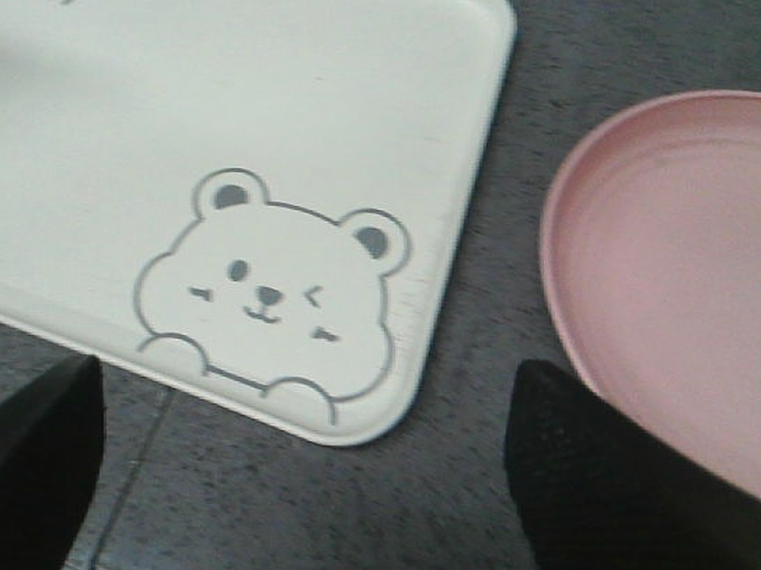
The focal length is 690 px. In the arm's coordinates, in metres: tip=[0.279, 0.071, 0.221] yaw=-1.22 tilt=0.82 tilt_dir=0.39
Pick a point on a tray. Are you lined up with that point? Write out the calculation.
Tray: at (177, 149)
Where the gripper would land if it went straight down: (319, 501)
Error right in the picture ≈ -0.069 m
Error up in the picture ≈ 0.163 m
Picture right, in the arm's axes = (cos(yaw), sin(yaw)) = (cos(-1.22), sin(-1.22)) = (0.344, -0.939)
Picture up, in the arm's axes = (-sin(yaw), cos(yaw)) = (0.939, 0.344)
Move = error right × picture right + error up × picture up = -0.069 × (0.344, -0.939) + 0.163 × (0.939, 0.344) = (0.129, 0.121) m
New position = tip + move = (0.279, 0.071) + (0.129, 0.121) = (0.408, 0.192) m
Length of the move = √(0.129² + 0.121²) = 0.177 m
Lined up (within 0.02 m)? 0.177 ≥ 0.02, so no
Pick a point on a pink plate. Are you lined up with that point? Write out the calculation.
Pink plate: at (650, 233)
Where the gripper would land if it went straight down: (319, 501)
Error right in the picture ≈ 0.148 m
Error up in the picture ≈ 0.114 m
Picture right, in the arm's axes = (cos(yaw), sin(yaw)) = (cos(-1.22), sin(-1.22)) = (0.344, -0.939)
Picture up, in the arm's axes = (-sin(yaw), cos(yaw)) = (0.939, 0.344)
Move = error right × picture right + error up × picture up = 0.148 × (0.344, -0.939) + 0.114 × (0.939, 0.344) = (0.158, -0.100) m
New position = tip + move = (0.279, 0.071) + (0.158, -0.100) = (0.437, -0.029) m
Length of the move = √(0.158² + (-0.100)²) = 0.187 m
Lined up (within 0.02 m)? 0.187 ≥ 0.02, so no
